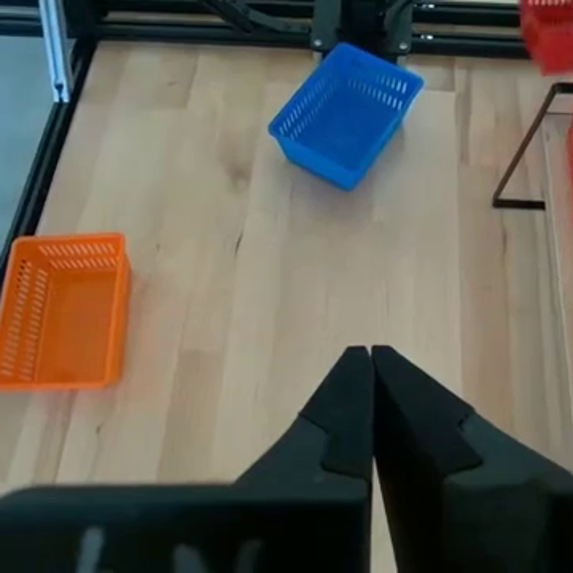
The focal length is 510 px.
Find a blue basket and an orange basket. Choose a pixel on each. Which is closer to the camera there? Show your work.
Blue basket: at (333, 128), depth ≈ 61.3 cm
Orange basket: at (59, 325), depth ≈ 53.1 cm
Depths: 53.1 < 61.3
Closer to the camera: orange basket
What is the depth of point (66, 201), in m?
0.592
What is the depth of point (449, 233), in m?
0.565
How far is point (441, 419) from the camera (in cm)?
7.0
